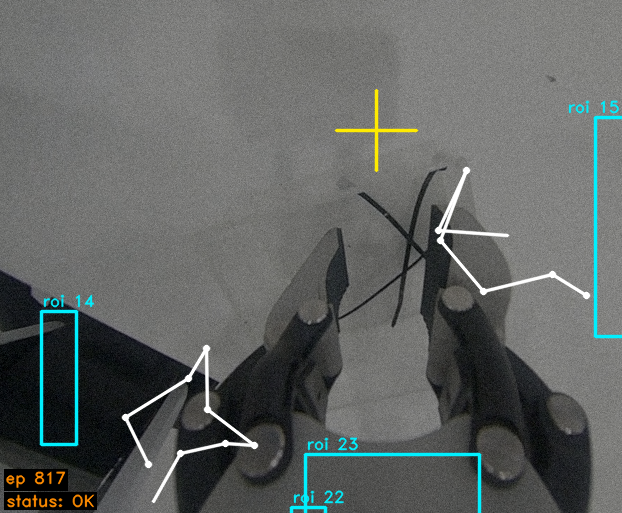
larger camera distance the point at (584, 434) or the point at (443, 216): the point at (443, 216)
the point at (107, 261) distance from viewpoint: 7.0 inches
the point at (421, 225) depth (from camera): 5.3 inches
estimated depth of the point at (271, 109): 5.1 inches
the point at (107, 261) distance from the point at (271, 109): 4.3 inches
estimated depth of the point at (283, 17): 4.5 inches
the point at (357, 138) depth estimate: 5.0 inches
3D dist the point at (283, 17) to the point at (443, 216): 3.7 inches
